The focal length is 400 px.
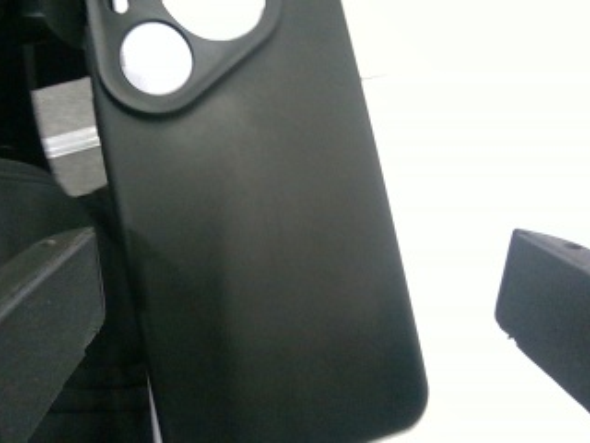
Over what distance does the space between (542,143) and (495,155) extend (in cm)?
3.4

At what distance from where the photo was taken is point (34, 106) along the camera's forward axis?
0.390 metres

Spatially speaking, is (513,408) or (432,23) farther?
(432,23)

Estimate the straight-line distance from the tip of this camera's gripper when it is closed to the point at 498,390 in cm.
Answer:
13.5

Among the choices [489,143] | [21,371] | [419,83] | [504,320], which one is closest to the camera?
[21,371]

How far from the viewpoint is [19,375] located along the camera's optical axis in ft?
0.189

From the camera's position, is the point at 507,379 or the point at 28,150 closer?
the point at 507,379

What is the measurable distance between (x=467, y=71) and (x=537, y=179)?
11.1 cm

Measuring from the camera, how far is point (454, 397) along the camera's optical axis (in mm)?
184

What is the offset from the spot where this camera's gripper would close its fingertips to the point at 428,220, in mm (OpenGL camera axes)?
(78, 9, -128)

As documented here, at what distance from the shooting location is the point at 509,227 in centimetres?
23.7

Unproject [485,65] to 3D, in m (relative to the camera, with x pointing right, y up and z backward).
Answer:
(0.147, 0.121, -0.322)

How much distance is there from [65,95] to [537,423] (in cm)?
167.9

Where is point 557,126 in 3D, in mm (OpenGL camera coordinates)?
(175, 64, -283)

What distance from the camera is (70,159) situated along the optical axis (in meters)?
1.248

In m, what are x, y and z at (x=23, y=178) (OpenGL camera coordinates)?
(-0.176, 0.028, -0.243)

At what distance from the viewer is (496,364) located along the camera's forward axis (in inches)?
7.58

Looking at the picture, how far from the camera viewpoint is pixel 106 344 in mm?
203

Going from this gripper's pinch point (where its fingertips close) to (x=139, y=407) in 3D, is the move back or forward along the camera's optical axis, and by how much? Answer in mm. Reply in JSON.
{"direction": "forward", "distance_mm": 74}

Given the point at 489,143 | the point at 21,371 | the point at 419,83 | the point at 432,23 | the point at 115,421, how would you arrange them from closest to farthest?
the point at 21,371, the point at 115,421, the point at 489,143, the point at 419,83, the point at 432,23

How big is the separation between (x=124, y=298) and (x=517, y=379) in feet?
0.666

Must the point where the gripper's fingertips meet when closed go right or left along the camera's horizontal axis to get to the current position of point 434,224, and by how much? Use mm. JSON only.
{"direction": "right", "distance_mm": 81}

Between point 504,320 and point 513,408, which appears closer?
point 504,320

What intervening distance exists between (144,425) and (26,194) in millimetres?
159

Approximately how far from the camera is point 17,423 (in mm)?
57

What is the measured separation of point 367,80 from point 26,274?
296mm

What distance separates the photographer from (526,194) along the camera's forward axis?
0.250 m
